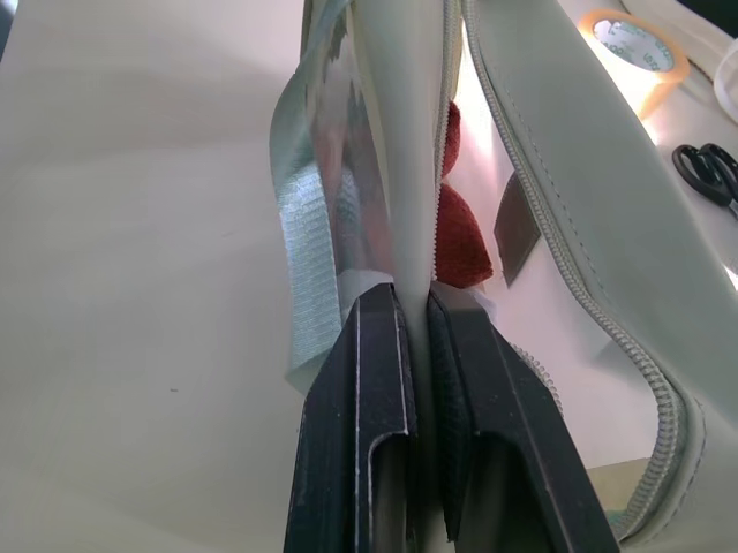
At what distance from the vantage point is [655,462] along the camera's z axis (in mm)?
73

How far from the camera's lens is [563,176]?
104 mm

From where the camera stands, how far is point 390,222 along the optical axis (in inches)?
3.50

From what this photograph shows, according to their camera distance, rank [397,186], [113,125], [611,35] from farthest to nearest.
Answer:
1. [611,35]
2. [113,125]
3. [397,186]

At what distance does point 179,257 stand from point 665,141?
404mm

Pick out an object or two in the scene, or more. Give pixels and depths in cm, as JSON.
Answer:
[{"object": "tape roll", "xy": [629, 45], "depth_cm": 40.9}]

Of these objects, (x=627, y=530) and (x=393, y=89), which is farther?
(x=393, y=89)

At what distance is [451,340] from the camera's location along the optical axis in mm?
68

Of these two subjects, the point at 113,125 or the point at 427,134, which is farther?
the point at 113,125

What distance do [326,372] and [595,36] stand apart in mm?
424

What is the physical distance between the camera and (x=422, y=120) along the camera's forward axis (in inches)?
3.53

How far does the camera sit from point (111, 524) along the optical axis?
0.544 ft

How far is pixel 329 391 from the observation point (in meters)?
0.065

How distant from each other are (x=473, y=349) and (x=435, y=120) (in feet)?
0.164

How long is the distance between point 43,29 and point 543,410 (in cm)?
38.3

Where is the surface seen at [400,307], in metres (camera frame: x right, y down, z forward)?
(0.006, 0.006, 0.082)

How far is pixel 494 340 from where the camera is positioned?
6.8 centimetres

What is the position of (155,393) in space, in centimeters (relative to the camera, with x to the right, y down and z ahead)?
(-8.9, 5.0, 19.3)
